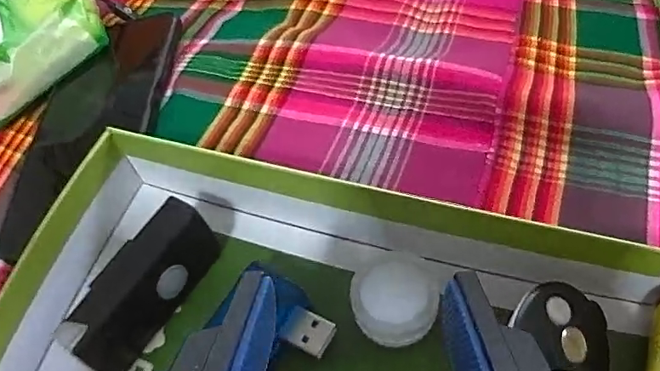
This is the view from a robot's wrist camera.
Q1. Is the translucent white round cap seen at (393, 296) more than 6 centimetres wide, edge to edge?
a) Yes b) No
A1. b) No

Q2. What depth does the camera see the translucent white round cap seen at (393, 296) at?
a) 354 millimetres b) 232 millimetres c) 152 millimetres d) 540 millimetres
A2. c) 152 millimetres

